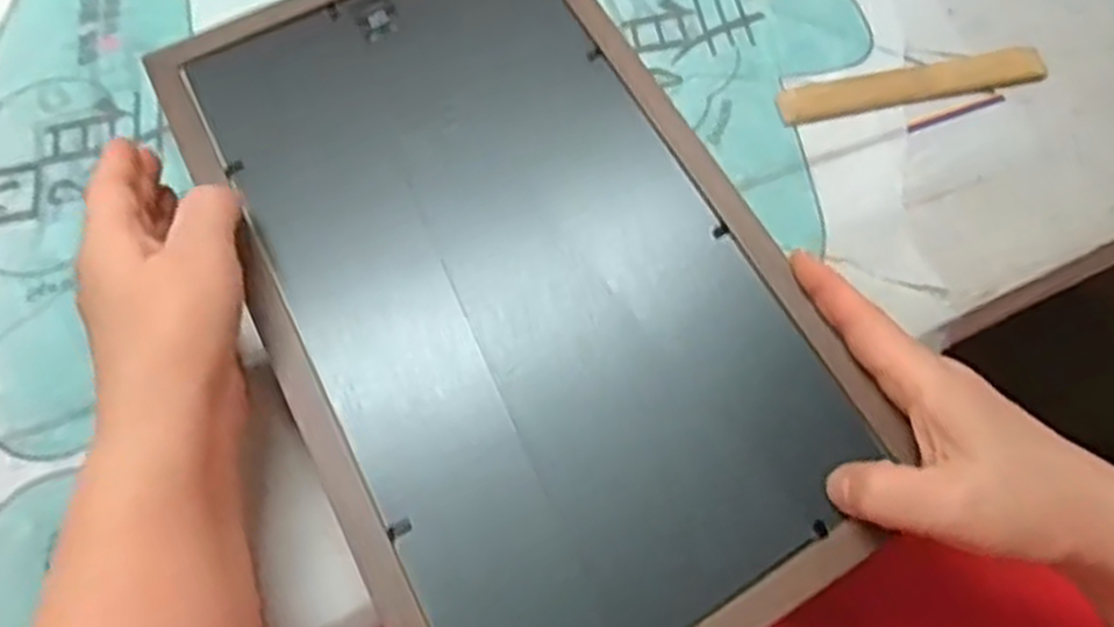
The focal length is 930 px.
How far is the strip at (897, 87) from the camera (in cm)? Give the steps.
Endpoints: (779, 110), (1043, 61)
True size ≈ 14.1 cm
Size in pixels = √((1043 − 779)² + (110 − 61)²) = 269 px
Depth = focal length × true size / size in pixels = 930 × 14.1 / 269 = 48.7 cm
